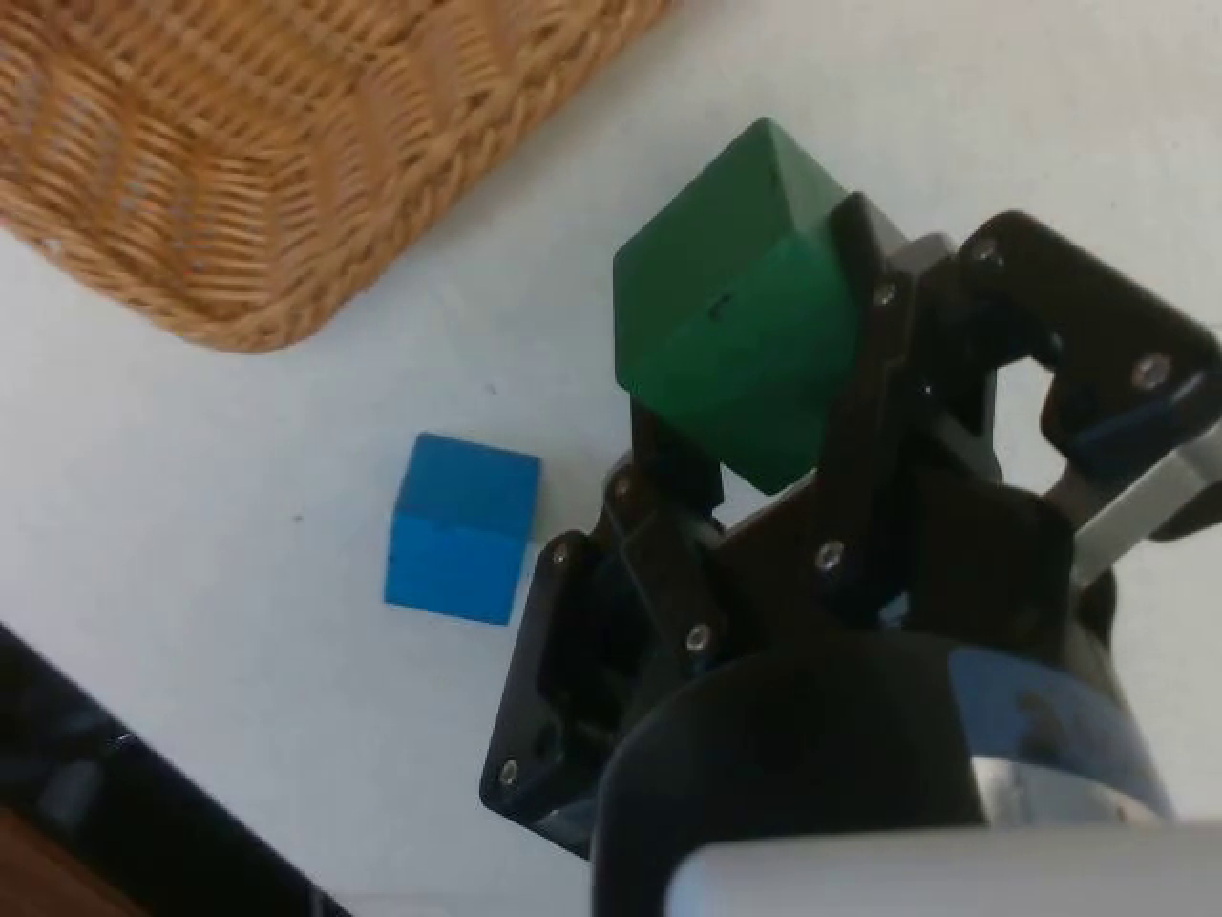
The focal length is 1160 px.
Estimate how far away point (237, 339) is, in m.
0.359
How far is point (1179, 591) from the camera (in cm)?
47.5
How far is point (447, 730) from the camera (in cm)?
57.9
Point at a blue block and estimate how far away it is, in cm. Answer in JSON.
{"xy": [457, 526], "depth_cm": 42.1}
